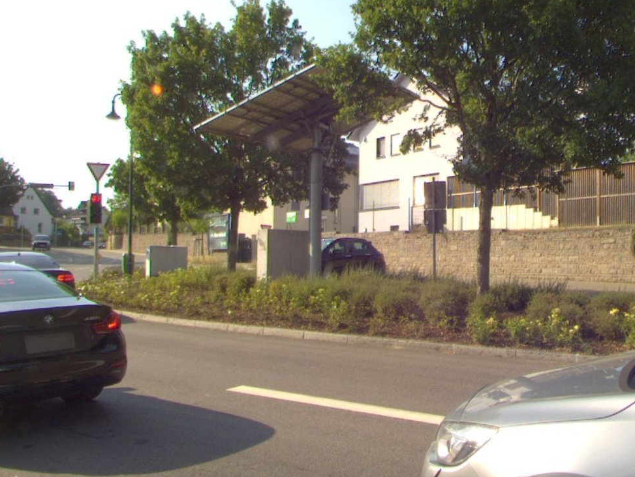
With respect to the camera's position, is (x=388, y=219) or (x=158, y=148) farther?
(x=388, y=219)

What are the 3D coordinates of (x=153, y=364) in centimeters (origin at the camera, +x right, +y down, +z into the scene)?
(-210, 159, 880)

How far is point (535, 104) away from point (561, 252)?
16.9 metres

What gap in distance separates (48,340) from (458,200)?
30.1 m

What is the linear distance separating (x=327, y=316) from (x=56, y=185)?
49.1m

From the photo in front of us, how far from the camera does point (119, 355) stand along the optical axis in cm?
615

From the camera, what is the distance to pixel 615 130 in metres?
9.03

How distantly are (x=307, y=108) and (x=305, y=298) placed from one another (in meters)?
4.73

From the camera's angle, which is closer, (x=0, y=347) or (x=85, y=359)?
(x=0, y=347)

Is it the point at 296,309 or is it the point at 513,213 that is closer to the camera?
the point at 296,309

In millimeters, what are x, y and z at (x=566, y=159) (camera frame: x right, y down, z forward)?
(4369, -1328, 10754)

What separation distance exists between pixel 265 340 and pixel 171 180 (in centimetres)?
830

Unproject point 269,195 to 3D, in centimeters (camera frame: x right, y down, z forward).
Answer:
(-130, -118, 1887)

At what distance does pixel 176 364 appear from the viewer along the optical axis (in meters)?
8.90

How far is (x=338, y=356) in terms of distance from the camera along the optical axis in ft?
29.7

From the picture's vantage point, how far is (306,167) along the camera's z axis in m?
19.1

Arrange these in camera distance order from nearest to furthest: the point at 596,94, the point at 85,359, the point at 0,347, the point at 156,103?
the point at 0,347
the point at 85,359
the point at 596,94
the point at 156,103

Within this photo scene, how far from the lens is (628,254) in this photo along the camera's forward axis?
73.2ft

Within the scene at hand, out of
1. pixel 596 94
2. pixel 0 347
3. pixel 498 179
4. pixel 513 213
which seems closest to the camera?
pixel 0 347

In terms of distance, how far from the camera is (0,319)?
17.8 feet

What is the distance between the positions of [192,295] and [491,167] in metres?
8.99

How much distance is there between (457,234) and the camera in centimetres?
2997

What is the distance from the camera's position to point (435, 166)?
38.3 m
